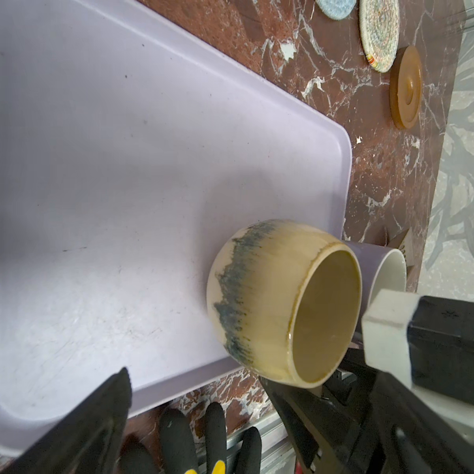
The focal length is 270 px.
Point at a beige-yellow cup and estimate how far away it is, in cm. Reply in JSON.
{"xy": [267, 295], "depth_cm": 14.4}
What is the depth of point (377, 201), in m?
0.41
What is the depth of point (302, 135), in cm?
26.1
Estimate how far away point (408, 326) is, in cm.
12.4
